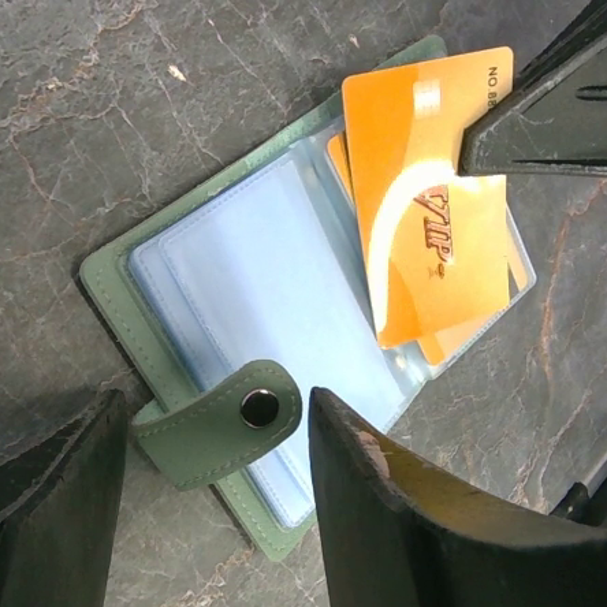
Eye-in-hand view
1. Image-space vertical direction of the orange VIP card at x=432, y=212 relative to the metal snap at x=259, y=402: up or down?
up
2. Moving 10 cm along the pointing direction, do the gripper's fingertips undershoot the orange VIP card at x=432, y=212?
No.
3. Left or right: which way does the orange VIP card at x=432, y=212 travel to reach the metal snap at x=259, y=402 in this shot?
left
